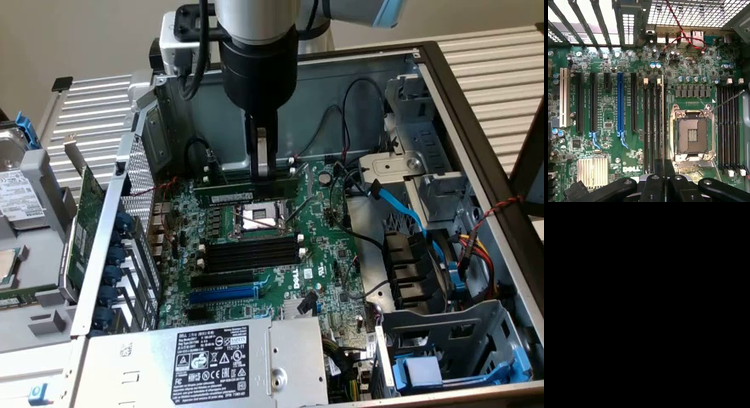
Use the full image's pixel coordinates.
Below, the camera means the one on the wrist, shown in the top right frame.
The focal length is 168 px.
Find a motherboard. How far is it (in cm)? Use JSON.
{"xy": [612, 138], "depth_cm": 26.0}
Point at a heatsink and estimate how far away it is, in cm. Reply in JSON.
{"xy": [592, 171], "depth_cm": 24.9}
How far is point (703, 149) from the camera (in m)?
0.275
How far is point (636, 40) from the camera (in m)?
0.244
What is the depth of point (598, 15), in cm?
17.7
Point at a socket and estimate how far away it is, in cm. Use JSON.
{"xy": [691, 134], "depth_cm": 27.4}
